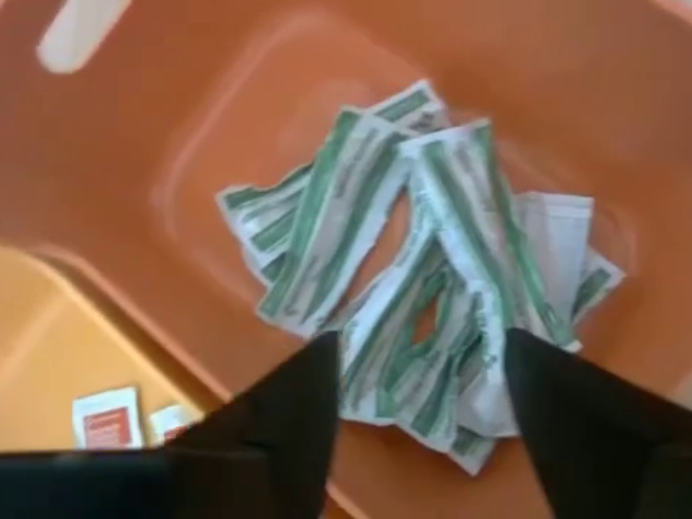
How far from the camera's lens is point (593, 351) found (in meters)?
0.149

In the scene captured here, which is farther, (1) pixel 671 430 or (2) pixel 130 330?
(2) pixel 130 330

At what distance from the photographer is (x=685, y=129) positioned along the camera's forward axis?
106 mm

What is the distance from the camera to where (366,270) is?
171 mm

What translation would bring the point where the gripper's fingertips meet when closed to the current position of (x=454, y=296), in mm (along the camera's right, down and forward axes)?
(19, -8, 46)

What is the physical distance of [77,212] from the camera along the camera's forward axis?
167mm

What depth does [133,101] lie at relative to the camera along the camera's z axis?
7.05 inches

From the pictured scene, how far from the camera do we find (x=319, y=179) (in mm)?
161

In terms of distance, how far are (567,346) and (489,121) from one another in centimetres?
7.8

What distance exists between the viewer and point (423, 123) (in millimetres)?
157

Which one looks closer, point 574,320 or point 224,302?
point 574,320

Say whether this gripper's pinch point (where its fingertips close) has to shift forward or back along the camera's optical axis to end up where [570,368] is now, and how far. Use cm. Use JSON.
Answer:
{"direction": "back", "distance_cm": 3.0}

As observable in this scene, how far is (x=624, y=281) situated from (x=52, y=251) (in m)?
0.184

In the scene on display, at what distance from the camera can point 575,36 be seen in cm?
10.9

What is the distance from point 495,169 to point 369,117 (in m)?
0.045

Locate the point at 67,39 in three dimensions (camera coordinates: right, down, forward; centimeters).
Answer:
(-8.6, -6.8, 15.0)

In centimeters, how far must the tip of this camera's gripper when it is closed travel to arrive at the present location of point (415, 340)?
5.3

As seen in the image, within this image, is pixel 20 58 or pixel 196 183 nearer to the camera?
pixel 20 58

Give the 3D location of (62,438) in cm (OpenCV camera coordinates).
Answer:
(-11.8, 7.5, 20.1)

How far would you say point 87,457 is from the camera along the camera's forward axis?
37mm

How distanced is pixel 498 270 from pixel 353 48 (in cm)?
10.2

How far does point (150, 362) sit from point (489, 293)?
10.6cm

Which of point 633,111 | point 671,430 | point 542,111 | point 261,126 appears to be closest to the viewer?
point 671,430

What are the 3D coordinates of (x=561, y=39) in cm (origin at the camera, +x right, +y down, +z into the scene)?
(5.4, -5.5, 11.4)

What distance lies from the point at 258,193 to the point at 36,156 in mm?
71

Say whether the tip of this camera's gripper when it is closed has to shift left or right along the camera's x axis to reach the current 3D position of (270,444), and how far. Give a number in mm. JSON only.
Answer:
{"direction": "left", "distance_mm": 27}

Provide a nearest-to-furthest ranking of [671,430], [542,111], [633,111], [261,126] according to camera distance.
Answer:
[671,430] < [633,111] < [542,111] < [261,126]
